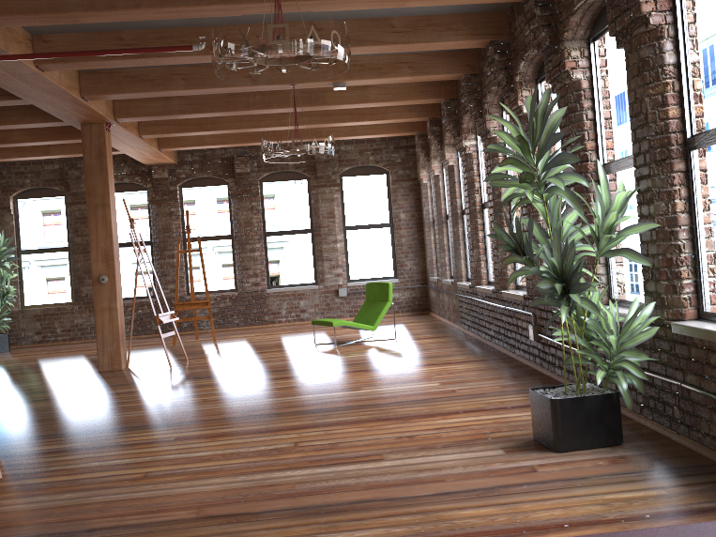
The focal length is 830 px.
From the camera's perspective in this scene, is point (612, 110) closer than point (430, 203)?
Yes

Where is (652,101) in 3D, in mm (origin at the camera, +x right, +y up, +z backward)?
(1726, 975, -4773)

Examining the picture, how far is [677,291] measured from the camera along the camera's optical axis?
186 inches

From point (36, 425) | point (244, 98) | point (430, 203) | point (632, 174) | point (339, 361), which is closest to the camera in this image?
point (632, 174)

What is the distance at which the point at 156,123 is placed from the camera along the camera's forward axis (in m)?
11.9

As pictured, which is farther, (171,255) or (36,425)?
(171,255)

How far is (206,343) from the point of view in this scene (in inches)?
519

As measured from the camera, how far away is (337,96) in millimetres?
10559

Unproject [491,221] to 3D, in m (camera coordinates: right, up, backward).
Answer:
(1.52, 0.54, -9.39)

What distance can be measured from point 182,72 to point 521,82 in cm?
371

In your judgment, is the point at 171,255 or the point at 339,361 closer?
the point at 339,361

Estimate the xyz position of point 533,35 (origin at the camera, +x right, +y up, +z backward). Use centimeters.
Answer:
(138, 183, -642)

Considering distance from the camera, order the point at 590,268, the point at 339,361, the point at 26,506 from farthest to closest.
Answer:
the point at 339,361, the point at 590,268, the point at 26,506

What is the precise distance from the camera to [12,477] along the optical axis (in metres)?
5.30

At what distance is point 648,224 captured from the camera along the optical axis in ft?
15.0

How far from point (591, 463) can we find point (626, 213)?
2.00m

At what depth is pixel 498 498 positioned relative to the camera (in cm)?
398

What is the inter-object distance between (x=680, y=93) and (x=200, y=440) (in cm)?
389

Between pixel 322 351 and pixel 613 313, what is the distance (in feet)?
20.4

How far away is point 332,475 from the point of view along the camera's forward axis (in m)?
4.67

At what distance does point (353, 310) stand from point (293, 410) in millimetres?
8731

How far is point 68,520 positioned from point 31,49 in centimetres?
476

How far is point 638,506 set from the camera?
12.1 ft
